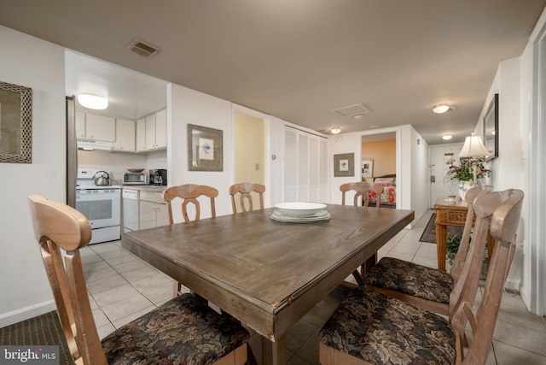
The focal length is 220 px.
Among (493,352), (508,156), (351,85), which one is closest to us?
(493,352)

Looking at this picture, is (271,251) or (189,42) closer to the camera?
(271,251)

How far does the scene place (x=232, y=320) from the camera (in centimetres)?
91

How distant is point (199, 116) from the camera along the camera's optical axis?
3000mm

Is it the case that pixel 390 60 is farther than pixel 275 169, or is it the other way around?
pixel 275 169

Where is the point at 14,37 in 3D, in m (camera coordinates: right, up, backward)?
(-2.00, 1.12, -1.74)

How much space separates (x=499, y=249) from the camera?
0.55 m

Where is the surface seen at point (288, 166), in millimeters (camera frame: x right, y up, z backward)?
(328, 337, -4676)

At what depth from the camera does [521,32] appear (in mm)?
1789

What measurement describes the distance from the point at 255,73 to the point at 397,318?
96.7 inches

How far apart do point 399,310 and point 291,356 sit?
2.49 feet

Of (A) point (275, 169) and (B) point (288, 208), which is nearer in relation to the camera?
(B) point (288, 208)

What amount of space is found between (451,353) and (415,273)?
0.62m

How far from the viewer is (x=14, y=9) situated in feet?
5.00

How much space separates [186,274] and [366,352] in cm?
66

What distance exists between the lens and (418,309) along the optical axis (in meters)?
0.96

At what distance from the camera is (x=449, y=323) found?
2.99ft

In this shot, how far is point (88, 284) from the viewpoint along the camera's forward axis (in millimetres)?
2283

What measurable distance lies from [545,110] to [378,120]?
2.82m

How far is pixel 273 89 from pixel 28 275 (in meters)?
2.99

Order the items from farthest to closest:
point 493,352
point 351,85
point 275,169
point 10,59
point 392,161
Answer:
point 392,161 > point 275,169 > point 351,85 > point 10,59 > point 493,352

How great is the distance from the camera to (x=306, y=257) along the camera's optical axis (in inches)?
32.0

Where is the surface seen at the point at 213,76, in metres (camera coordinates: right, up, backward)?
(-0.67, 1.20, -2.55)
